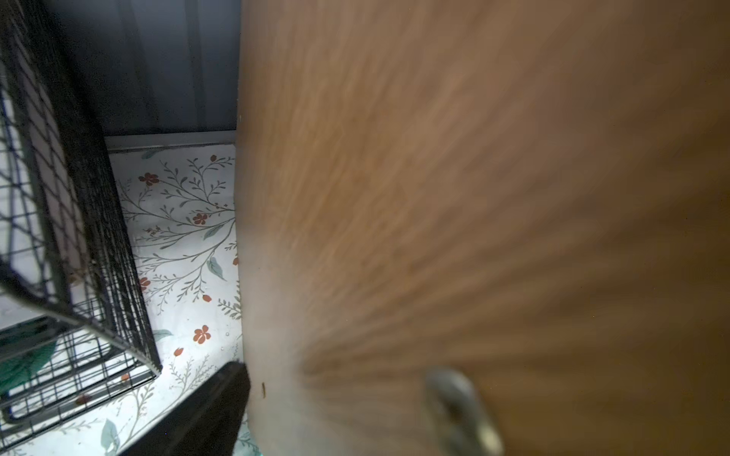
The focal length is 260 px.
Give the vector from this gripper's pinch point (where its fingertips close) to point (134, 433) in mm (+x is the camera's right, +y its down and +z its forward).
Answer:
(-204, 120, 130)

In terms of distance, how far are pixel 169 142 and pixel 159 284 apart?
18.9cm

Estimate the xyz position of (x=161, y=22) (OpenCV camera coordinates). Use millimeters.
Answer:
(-219, -207, 274)

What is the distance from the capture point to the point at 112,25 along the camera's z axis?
258mm

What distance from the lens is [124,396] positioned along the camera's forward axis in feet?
0.76

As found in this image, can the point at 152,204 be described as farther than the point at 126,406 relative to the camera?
Yes

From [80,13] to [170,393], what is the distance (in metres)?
0.35

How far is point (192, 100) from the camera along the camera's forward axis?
0.35m

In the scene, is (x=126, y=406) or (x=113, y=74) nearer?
(x=126, y=406)

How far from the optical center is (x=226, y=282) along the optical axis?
307 mm

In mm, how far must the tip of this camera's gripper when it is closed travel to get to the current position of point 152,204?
342

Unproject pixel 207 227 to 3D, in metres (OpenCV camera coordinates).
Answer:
(-0.199, 0.000, 0.323)

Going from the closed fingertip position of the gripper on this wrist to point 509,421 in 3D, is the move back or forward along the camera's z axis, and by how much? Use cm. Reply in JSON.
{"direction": "back", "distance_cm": 6.9}

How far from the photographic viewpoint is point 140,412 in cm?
23.2

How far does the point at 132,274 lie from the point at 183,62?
0.794 ft

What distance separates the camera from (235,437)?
0.282 ft

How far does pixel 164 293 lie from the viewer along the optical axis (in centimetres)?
27.6

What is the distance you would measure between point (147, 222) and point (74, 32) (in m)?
0.18

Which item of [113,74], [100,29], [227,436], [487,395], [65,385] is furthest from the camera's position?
[113,74]

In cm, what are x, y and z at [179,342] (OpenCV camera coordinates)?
(-19.3, 11.1, 26.5)

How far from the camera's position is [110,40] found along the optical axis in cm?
26.7

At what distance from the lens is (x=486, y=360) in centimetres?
2.8

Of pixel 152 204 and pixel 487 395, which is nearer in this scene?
pixel 487 395

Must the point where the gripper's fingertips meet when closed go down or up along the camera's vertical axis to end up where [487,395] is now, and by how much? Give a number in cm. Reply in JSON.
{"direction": "up", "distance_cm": 3.3}

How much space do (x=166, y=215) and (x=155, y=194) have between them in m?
0.03

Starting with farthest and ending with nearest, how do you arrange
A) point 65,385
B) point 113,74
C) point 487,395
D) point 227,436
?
point 113,74, point 65,385, point 227,436, point 487,395

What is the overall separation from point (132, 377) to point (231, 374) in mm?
247
